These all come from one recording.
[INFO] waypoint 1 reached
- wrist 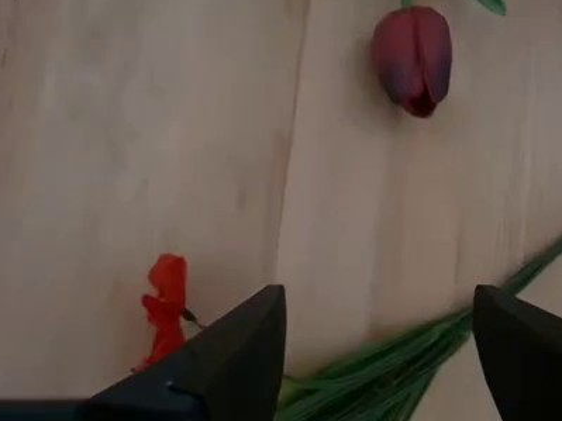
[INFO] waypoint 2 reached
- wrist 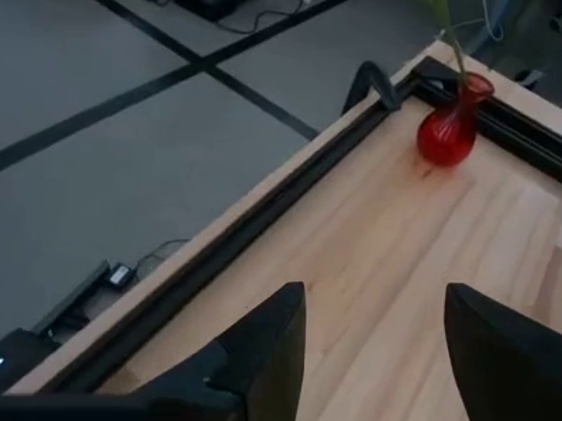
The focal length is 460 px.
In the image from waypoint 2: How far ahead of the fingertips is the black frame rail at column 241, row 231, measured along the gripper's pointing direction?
28 centimeters.
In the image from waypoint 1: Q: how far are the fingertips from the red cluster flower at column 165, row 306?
10 centimeters.
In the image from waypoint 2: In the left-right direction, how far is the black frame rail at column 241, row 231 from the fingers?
Left: 10 centimeters.
